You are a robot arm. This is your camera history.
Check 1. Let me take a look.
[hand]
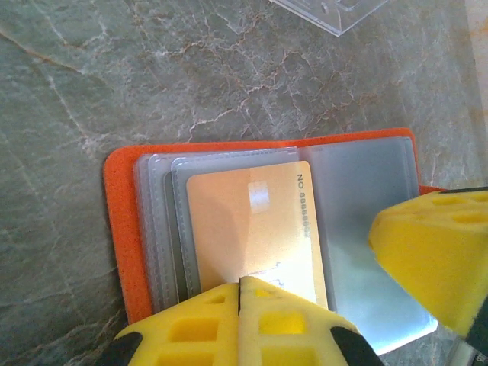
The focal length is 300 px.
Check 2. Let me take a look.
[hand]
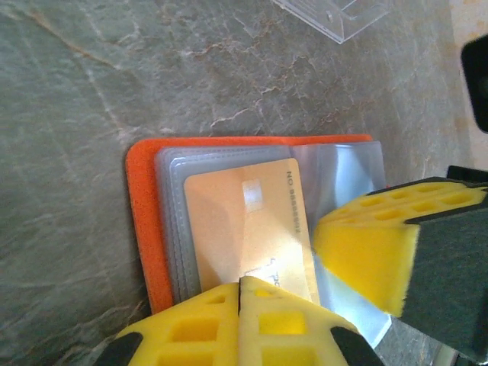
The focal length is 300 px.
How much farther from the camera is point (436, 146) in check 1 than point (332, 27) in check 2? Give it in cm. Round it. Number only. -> 11
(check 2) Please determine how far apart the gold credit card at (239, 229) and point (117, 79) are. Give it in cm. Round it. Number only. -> 6
